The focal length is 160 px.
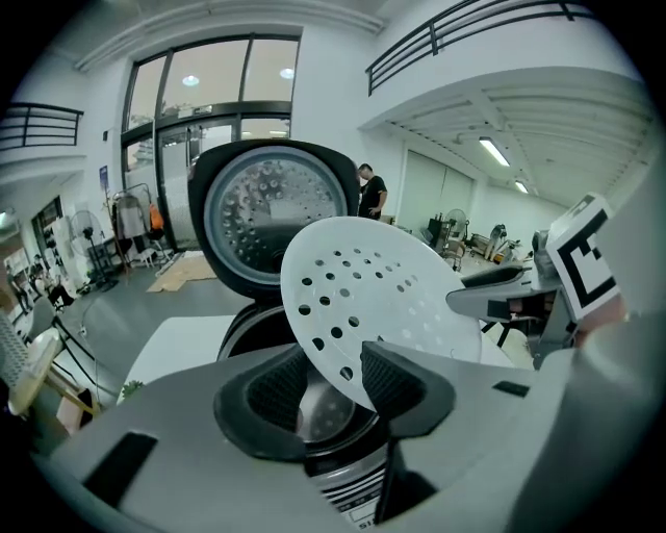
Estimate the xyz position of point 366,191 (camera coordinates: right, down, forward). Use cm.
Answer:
(46.7, -107.2, 209.3)

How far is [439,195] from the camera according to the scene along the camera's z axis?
11.577 feet

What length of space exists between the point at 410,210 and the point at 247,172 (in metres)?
3.996

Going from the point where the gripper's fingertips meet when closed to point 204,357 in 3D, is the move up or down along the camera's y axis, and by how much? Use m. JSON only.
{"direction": "down", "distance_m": 0.206}

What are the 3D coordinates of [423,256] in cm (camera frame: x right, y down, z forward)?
(11.1, -1.2, 18.0)

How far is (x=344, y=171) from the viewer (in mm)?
220

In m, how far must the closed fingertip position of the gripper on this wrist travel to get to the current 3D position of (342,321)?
0.024

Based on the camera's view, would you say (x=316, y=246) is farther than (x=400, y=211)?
No

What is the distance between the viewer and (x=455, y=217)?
3691 mm

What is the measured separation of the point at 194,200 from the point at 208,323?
0.467m

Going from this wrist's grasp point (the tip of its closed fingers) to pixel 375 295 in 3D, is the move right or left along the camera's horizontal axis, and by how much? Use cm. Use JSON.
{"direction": "right", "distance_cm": 3.3}

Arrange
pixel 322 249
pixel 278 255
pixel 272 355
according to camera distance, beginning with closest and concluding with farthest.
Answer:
pixel 272 355, pixel 322 249, pixel 278 255

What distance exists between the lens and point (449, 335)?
0.132m

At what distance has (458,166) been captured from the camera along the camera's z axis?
324.4 centimetres

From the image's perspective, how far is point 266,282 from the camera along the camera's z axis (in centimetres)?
27.9

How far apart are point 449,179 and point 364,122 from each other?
295.5 centimetres

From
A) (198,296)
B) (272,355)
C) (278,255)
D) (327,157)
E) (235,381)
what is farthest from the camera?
(198,296)

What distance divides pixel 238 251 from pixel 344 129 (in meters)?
3.168

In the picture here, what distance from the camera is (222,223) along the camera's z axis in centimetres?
20.1

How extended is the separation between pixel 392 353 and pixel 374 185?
7.596 feet

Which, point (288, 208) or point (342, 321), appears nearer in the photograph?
point (342, 321)

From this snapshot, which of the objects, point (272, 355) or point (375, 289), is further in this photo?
point (375, 289)

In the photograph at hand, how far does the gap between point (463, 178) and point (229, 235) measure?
19.191 ft

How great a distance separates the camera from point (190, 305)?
1.471 metres

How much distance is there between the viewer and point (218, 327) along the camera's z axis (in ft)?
1.423

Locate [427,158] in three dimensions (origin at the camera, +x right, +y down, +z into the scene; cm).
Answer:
(222.3, -256.8, 300.3)

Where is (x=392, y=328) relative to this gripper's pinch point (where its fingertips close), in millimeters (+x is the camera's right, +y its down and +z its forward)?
(48, 6, 29)
